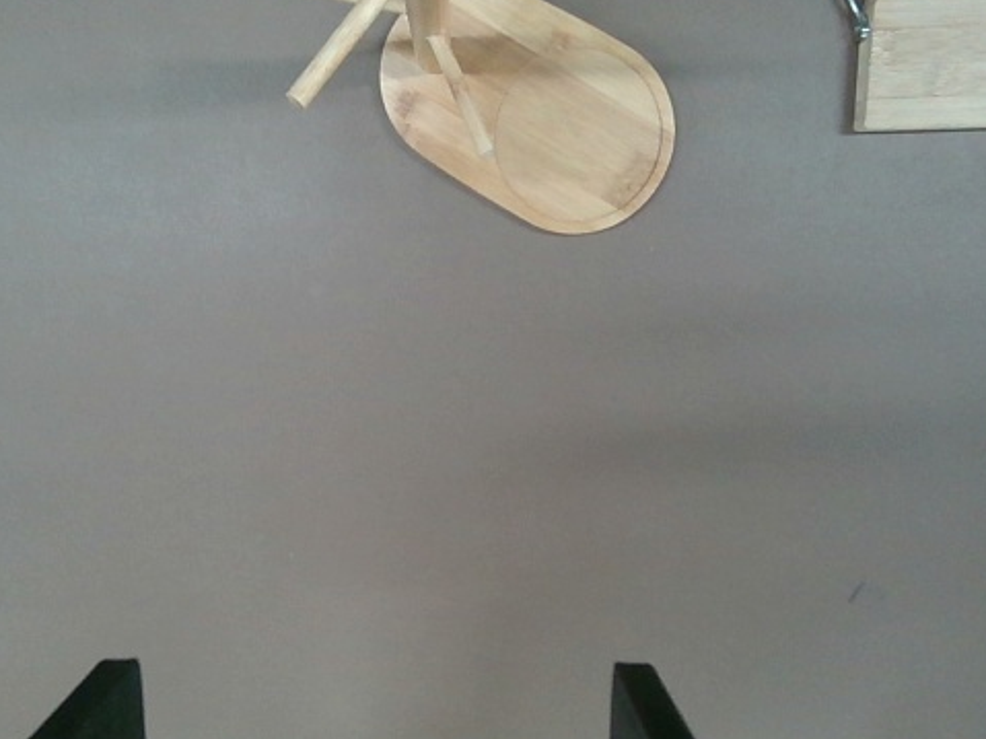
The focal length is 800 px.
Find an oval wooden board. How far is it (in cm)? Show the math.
Location: (577, 116)
Edge pixels: (475, 188), (580, 18)
Span in pixels = √((580 − 475)² + (188 − 18)²) = 200 px
Actual span ≈ 13.5 cm
Depth = focal length × actual span / span in pixels = 800 × 13.5 / 200 = 54.0 cm
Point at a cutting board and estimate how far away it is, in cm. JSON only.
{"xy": [958, 54], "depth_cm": 54.5}
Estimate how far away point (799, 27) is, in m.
0.559
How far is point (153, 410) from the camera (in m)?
0.629
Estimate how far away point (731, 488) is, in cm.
63.1
